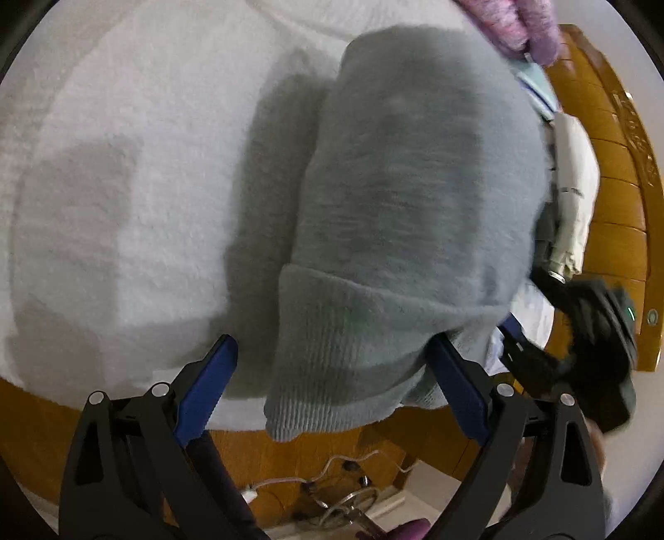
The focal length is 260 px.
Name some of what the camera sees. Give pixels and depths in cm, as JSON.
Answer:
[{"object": "fuzzy grey-green sweater", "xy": [416, 187], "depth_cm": 8.0}, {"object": "white fluffy blanket", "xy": [124, 187], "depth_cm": 7.5}]

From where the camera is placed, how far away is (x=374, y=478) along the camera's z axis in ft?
3.532

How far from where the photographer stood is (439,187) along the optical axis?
80 mm

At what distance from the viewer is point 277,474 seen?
2.409ft

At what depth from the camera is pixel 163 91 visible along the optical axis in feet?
0.250

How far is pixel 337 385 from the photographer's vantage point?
0.293 ft

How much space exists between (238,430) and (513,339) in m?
0.279

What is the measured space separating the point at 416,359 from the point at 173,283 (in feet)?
0.360

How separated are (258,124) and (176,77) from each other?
5.3 cm

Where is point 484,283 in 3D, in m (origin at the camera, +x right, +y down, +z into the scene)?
(0.067, 0.006, 0.097)

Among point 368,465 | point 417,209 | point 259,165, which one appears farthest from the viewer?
point 368,465

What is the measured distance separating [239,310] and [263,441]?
836 mm

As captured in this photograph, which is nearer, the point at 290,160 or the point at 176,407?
the point at 176,407

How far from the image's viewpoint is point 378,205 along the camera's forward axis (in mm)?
83

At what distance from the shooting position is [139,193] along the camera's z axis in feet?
0.261

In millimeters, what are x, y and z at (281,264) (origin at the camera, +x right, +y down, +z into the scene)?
(-24, -2, 121)

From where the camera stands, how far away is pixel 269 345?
4.80 inches

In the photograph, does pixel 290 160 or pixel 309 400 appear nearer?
pixel 309 400
